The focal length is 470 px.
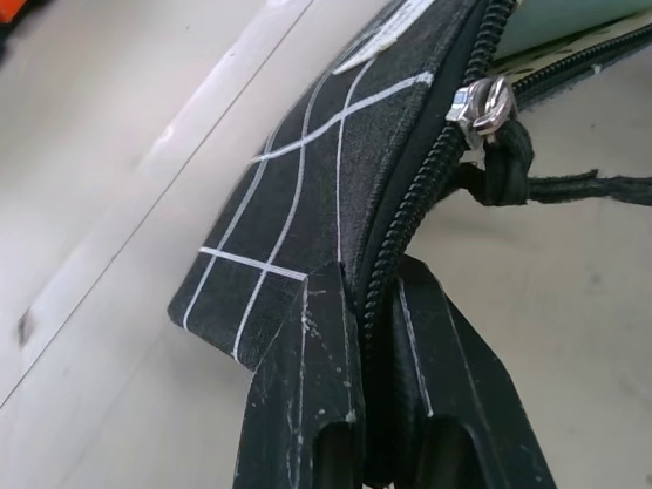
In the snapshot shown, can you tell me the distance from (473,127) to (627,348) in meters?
0.108

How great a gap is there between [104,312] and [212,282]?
0.195ft

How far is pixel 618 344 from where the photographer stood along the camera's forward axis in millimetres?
144

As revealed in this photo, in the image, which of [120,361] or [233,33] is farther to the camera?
[233,33]

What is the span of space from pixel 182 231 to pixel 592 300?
6.07 inches

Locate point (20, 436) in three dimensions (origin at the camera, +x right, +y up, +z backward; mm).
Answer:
(-112, -70, -165)

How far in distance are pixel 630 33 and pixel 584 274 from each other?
0.257 ft

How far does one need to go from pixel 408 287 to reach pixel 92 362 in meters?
0.147

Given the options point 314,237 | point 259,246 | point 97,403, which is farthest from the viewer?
point 97,403

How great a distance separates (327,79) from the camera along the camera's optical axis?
0.498 ft

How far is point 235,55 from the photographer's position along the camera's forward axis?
0.233 metres

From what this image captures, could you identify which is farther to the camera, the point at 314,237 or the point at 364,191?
the point at 314,237

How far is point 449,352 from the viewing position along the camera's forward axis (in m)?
0.064

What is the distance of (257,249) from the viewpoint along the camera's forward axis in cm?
13.8

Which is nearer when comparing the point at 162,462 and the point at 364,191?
the point at 364,191

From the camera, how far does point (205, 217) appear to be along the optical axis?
19.3 cm

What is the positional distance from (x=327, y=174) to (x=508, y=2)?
5.3 centimetres

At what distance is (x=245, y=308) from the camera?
0.423 ft

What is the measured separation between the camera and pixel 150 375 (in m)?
0.168

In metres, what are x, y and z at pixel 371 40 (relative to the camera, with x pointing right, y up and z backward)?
(0.013, 0.059, -0.134)

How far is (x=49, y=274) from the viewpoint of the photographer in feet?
0.640

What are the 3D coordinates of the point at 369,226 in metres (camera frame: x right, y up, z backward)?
(0.007, 0.003, -0.076)

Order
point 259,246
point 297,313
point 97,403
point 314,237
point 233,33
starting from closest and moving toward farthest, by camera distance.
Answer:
point 297,313 < point 314,237 < point 259,246 < point 97,403 < point 233,33
